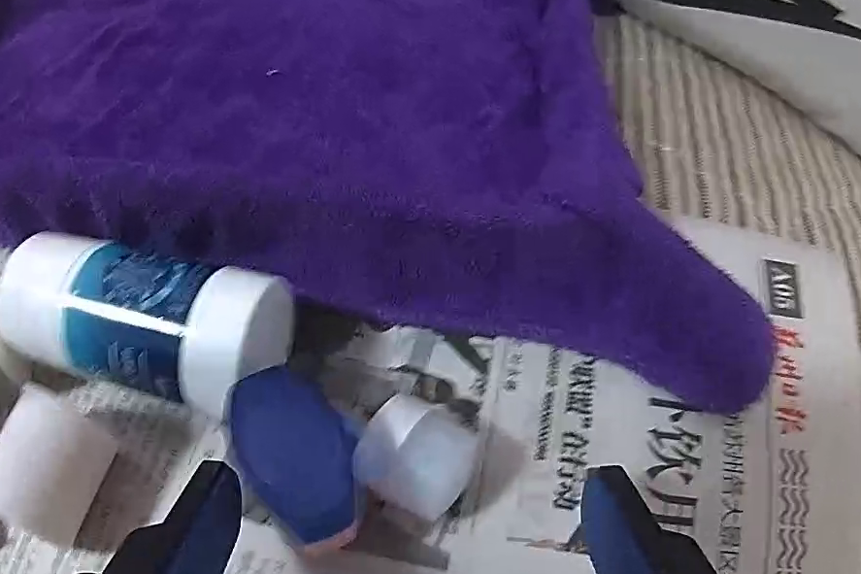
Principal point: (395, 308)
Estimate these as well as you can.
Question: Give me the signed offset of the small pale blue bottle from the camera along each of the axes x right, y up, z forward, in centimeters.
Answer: (0.2, -2.8, 12.7)

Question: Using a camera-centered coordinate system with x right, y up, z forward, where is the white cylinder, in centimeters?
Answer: (-8.3, -3.3, 11.4)

